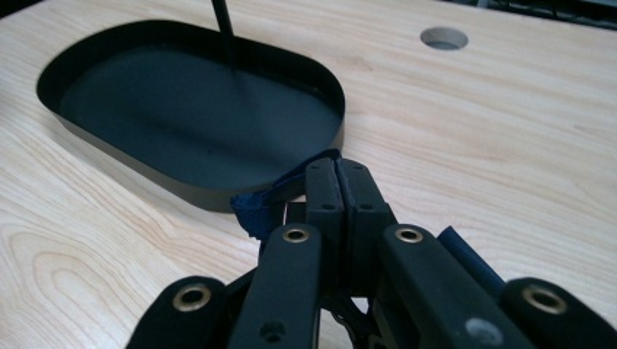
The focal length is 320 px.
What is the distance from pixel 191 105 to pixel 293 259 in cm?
26.0

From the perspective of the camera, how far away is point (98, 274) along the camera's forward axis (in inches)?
7.63

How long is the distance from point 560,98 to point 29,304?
0.415 meters

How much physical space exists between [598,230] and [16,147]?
0.442m

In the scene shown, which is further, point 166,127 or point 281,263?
point 166,127

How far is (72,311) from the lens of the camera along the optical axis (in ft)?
0.592

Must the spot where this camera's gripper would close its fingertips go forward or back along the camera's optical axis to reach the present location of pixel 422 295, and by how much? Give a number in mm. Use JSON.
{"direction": "back", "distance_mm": 59}

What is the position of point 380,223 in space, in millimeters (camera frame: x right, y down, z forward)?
(18, 12, 80)

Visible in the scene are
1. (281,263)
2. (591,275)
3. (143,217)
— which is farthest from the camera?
(143,217)

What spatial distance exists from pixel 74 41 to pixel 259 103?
0.283m

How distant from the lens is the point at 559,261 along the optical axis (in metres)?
0.183

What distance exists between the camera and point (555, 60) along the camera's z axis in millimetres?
303

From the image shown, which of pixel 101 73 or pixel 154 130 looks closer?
pixel 154 130

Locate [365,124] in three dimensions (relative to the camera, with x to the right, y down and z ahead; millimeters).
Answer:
(48, -41, 263)

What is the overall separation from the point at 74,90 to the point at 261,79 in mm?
191

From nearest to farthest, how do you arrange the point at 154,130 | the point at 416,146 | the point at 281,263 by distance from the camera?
1. the point at 281,263
2. the point at 416,146
3. the point at 154,130

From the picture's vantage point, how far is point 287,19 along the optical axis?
385mm

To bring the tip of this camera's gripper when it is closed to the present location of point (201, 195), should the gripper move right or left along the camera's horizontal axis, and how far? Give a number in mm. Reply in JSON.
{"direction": "left", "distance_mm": 77}

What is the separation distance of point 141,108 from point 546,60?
38.7cm

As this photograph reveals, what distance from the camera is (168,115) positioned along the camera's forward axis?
282 millimetres

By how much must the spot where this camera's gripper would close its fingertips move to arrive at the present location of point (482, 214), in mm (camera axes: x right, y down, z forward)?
(104, 20, 92)

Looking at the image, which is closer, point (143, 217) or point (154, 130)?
point (143, 217)

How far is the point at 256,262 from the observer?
193 millimetres

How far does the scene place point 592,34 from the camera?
328 mm

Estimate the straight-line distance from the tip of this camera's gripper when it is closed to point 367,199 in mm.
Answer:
29

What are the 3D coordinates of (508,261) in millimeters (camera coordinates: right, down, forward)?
(118, 51, 184)

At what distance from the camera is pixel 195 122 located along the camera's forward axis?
273 mm
